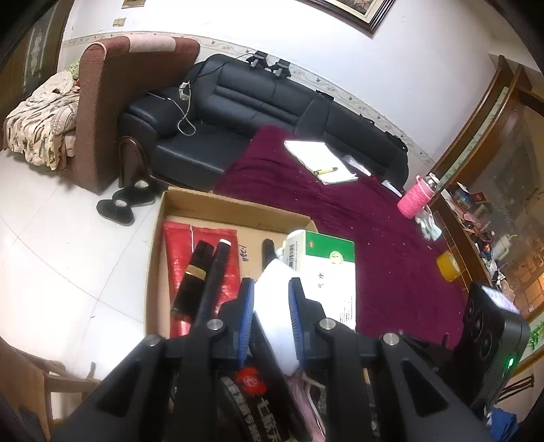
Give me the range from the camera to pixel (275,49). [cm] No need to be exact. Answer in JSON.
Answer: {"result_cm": 113}
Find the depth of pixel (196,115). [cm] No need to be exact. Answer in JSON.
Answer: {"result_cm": 117}
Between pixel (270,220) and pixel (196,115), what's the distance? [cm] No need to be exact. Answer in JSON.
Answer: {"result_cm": 126}
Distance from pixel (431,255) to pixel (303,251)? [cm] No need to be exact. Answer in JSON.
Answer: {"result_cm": 63}
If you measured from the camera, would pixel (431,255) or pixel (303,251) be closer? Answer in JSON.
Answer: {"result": "pixel (303,251)"}
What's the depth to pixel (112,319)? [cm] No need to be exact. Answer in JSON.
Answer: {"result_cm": 65}
